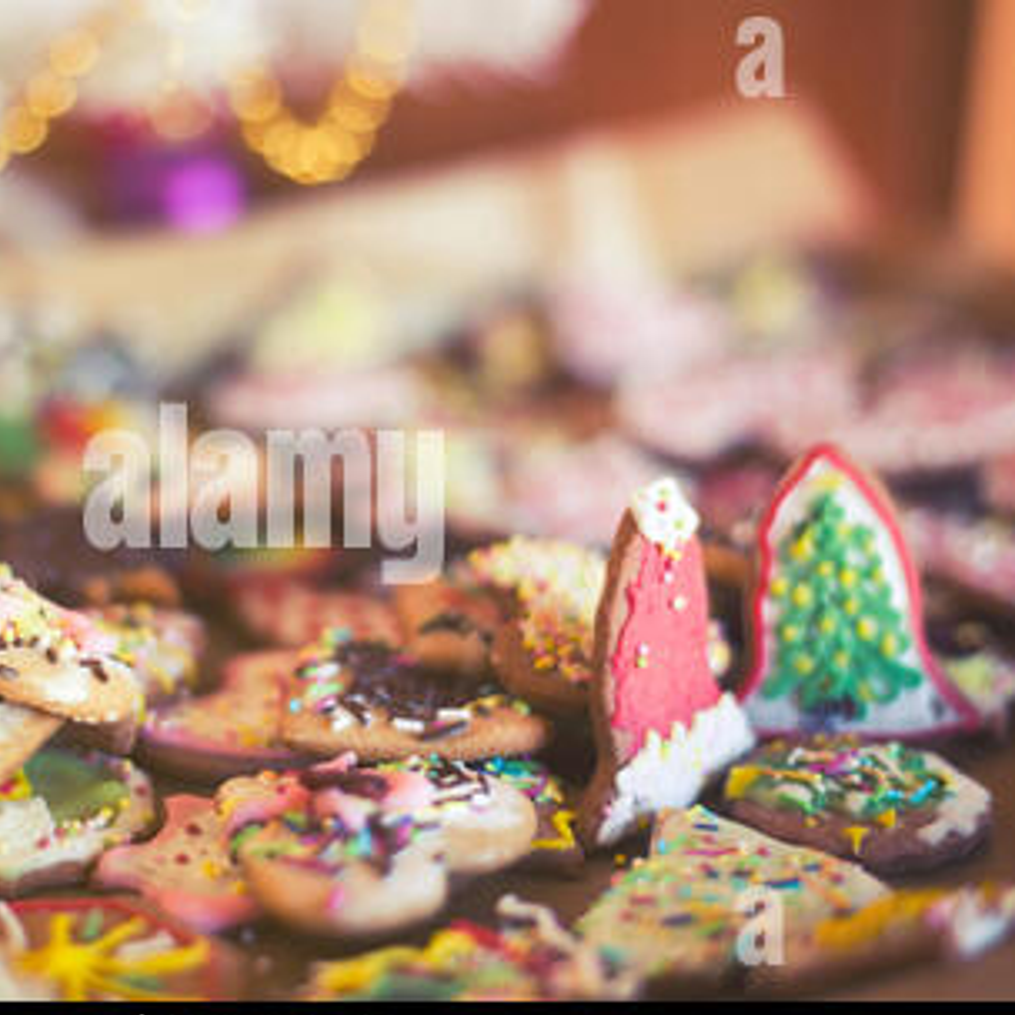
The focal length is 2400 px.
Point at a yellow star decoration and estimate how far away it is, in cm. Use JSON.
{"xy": [105, 966], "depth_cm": 47.9}
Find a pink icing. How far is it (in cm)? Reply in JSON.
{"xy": [662, 649], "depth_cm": 51.9}
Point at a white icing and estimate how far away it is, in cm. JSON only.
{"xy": [676, 766], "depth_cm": 52.2}
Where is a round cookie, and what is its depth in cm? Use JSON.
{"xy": [368, 839], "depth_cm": 48.9}
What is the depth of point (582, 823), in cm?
51.4
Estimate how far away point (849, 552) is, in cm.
54.8
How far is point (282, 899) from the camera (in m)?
0.478
